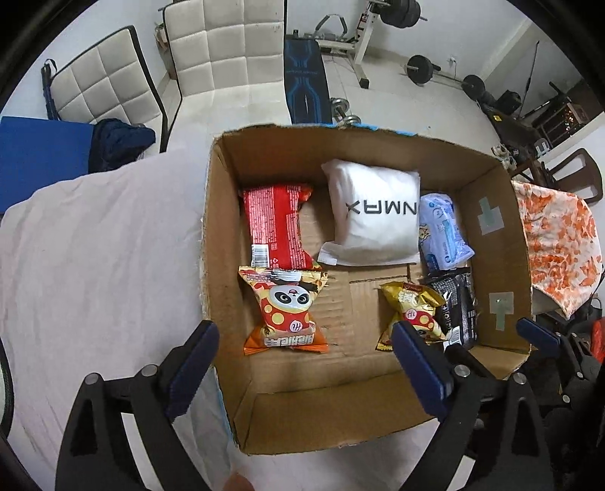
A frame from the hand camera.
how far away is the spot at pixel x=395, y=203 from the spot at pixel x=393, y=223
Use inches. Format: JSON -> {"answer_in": 0.8}
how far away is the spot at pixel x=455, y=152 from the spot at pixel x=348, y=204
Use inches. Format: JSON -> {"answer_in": 5.6}
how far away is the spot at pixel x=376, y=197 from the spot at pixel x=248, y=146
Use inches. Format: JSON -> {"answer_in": 5.0}
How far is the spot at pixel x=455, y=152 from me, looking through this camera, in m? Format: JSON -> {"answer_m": 0.198}
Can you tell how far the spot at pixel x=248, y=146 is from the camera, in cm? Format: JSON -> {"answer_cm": 18.4}
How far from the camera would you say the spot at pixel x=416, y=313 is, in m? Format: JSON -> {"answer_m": 0.215}
